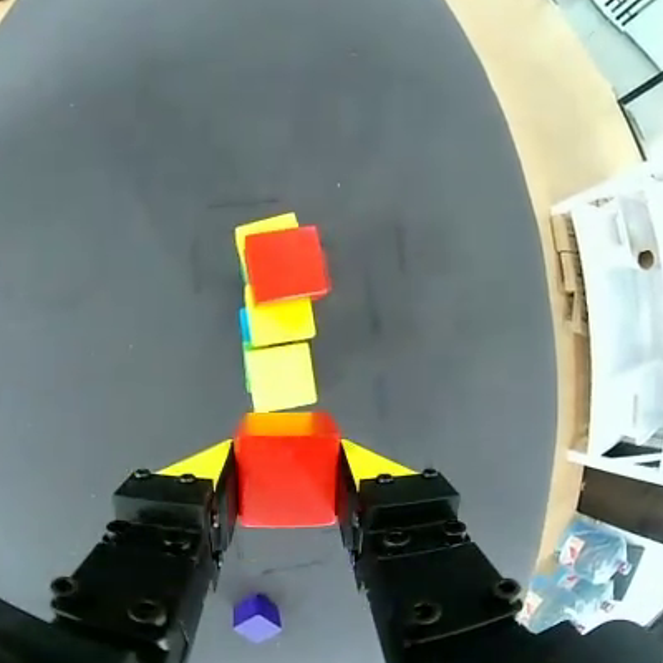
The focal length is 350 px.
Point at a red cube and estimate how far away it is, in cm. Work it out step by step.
Position in the image: (285, 267)
Opposite edges: (248, 271), (323, 260)
Span in pixels = sqrt((323 - 248)**2 + (271 - 260)**2) = 76 px
Physical span ~ 3.1 cm
Depth = focal length * physical span / span in pixels = 350 * 3.1 / 76 = 14.3 cm
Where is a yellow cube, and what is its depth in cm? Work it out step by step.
Position in the image: (279, 370)
Opposite edges: (249, 381), (312, 372)
Span in pixels = sqrt((312 - 249)**2 + (381 - 372)**2) = 64 px
Physical span ~ 3.0 cm
Depth = focal length * physical span / span in pixels = 350 * 3.0 / 64 = 16.4 cm
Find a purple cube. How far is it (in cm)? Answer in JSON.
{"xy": [257, 619], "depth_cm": 20.5}
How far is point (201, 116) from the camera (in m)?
0.258
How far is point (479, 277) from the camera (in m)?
0.288
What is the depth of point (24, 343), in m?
0.220
